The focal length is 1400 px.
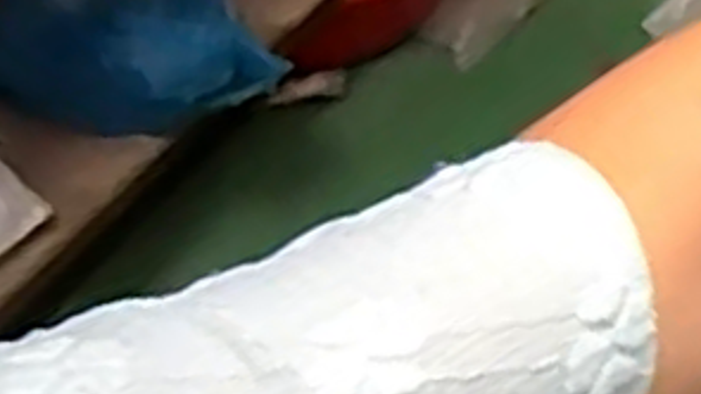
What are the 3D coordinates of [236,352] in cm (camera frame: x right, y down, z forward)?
(-2.0, 2.8, 25.2)

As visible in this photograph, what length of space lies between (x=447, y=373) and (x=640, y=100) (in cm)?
8.2

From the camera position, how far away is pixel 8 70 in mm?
1341

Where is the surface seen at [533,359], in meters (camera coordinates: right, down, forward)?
(0.035, 0.031, 0.263)

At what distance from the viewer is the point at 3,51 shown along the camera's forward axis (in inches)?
52.72

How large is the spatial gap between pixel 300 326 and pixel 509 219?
4.9 cm

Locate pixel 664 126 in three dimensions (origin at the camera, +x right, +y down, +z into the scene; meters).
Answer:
(0.067, -0.015, 0.296)

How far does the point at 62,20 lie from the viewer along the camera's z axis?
132.3cm

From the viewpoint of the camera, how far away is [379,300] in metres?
0.264

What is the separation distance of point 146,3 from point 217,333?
40.94 inches

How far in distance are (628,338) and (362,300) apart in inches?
2.14

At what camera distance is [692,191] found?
290 millimetres

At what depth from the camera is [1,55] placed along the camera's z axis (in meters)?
1.338

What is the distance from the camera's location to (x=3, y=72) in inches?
52.88

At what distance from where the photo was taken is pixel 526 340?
0.263 m

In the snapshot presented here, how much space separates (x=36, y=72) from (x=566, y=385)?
112.5 centimetres

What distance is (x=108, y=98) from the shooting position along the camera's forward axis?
4.204 ft
